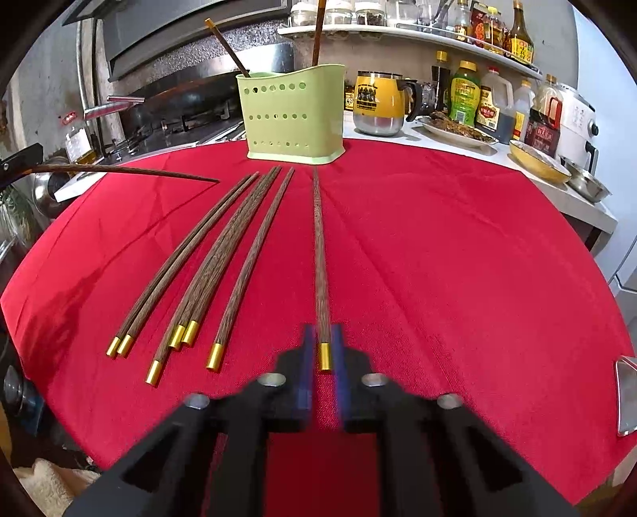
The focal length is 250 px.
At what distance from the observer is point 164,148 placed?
0.47m

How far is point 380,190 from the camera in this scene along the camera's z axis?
24.6 cm

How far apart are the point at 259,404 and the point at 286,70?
2.960ft

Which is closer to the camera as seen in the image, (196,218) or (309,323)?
(309,323)

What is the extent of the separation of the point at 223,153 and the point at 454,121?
1.819 ft

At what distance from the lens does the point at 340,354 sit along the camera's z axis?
3.87 inches

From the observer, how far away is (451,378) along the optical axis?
4.35 inches

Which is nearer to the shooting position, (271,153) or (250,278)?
(250,278)

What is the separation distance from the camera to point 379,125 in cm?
39.6

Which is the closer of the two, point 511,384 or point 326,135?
point 511,384

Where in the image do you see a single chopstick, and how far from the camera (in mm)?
[321,246], 184 mm

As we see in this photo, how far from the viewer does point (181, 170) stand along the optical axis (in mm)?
333

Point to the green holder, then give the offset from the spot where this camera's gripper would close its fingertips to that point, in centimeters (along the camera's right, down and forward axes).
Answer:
(292, 115), offset (-3.7, -23.4, 13.4)

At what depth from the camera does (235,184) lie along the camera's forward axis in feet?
0.89

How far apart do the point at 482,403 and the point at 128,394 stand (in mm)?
205

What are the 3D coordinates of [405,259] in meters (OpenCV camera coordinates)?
(0.062, -0.009, 0.173)

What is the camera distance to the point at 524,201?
0.25 meters

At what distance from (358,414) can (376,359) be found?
0.06 metres

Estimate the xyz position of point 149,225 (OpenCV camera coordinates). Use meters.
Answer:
(-0.194, -0.052, 0.223)

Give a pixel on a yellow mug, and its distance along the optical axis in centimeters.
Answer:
[376, 107], 36.9 centimeters
